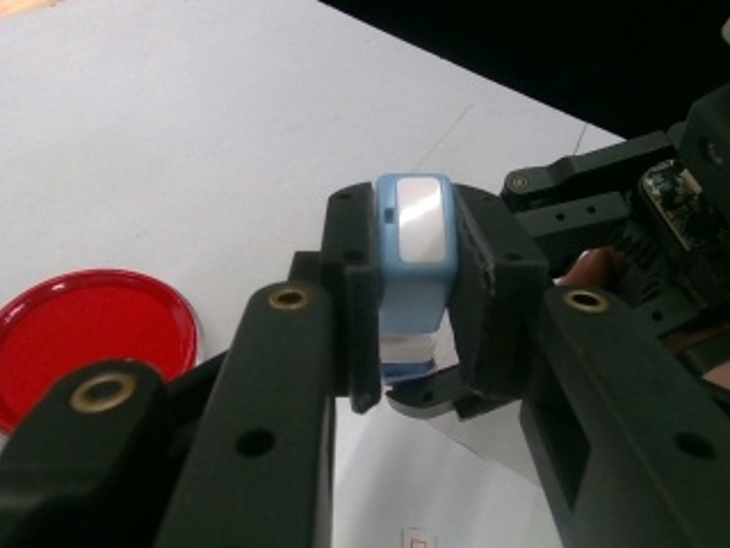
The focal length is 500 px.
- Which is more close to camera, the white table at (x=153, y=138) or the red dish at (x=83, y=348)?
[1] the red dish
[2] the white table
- 1
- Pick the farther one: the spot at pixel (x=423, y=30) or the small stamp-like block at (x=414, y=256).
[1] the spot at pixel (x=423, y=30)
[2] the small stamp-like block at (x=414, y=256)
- 1
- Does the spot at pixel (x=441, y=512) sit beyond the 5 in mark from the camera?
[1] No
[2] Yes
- 2
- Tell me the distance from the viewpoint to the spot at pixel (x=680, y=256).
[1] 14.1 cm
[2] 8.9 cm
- 1
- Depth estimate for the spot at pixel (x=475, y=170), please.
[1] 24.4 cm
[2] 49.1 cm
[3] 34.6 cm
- 3
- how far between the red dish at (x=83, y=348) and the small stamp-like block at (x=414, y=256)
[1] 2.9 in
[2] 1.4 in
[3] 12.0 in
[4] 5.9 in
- 4
